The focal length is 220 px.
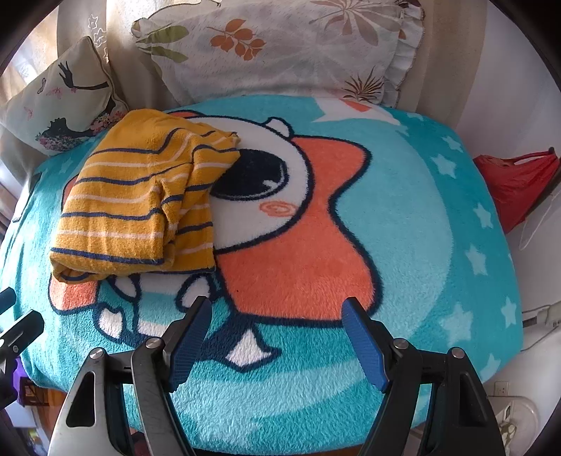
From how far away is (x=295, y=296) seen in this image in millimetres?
186

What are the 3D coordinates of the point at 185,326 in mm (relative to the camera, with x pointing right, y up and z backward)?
(-41, -38, -85)

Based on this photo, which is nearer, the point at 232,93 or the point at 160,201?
the point at 160,201

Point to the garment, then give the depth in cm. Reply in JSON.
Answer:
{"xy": [140, 199], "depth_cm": 16.9}

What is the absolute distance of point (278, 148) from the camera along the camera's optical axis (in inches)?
10.50

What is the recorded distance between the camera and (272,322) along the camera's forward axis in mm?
177

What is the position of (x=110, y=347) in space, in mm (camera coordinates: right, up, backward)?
(-176, -112, -157)

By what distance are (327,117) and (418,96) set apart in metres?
0.23

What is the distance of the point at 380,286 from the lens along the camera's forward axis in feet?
0.61

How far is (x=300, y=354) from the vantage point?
16.4 cm

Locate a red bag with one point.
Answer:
(515, 182)

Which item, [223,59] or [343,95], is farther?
[343,95]

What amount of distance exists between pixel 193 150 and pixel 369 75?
0.33 meters

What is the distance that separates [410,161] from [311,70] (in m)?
0.22

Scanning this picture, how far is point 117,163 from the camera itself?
178mm

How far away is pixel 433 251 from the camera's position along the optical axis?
20.0cm

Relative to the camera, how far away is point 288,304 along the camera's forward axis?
183 millimetres

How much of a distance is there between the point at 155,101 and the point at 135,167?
1.017 feet

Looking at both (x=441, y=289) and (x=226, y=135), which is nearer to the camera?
(x=441, y=289)
